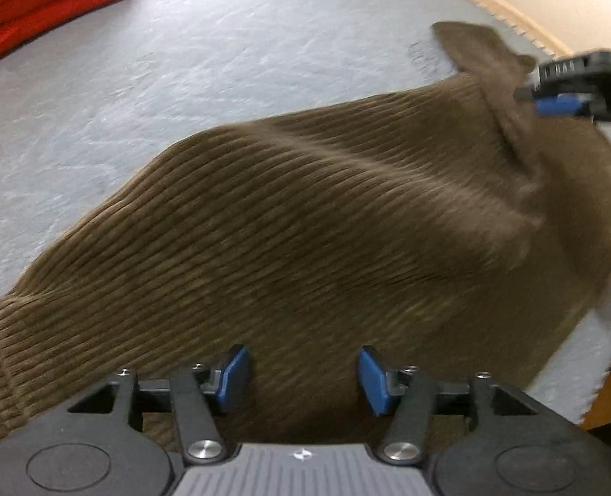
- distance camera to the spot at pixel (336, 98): 33.4 cm
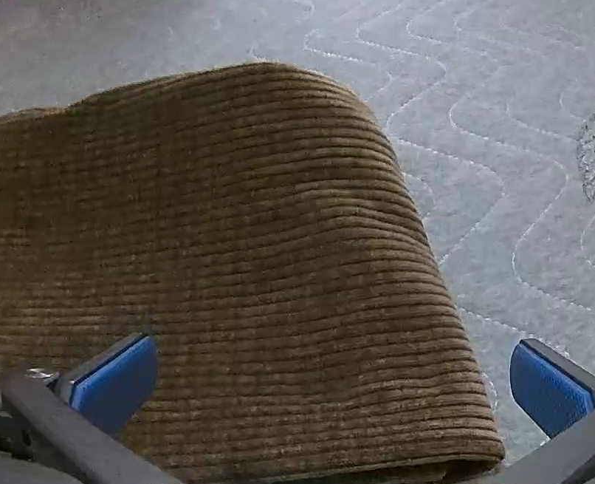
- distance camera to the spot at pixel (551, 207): 38.5 cm
